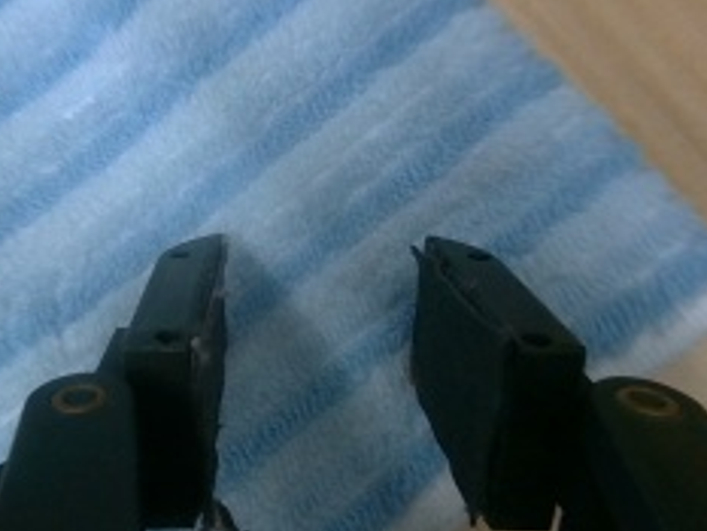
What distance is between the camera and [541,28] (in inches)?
5.69

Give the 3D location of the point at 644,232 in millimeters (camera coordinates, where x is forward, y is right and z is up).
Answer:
(139, 56, 7)

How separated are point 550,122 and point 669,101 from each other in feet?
0.08

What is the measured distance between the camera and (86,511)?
0.05 metres

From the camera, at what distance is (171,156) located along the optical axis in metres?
0.13

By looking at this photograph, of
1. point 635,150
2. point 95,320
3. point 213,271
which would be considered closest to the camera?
point 213,271

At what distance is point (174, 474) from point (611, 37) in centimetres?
12.5

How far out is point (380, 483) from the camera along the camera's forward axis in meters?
0.12

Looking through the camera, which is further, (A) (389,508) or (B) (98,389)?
(A) (389,508)

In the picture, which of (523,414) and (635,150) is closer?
(523,414)

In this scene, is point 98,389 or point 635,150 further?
point 635,150

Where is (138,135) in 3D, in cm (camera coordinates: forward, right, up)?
(13.0, -4.4, 2.7)

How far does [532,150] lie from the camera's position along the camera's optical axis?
0.457 feet

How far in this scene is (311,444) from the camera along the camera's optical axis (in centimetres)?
12.4

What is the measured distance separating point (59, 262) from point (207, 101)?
4.4 centimetres

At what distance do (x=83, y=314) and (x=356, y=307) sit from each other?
0.05 metres

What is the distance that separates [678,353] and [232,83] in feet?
0.33

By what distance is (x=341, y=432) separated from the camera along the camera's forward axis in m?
0.12

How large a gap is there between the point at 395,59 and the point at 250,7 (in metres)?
0.03

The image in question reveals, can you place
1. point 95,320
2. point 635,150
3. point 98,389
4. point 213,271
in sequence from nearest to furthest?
point 98,389, point 213,271, point 95,320, point 635,150

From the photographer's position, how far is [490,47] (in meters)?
0.14

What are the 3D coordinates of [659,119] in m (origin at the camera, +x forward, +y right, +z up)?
(0.144, 0.061, 0.030)

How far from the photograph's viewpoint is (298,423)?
12.4 cm
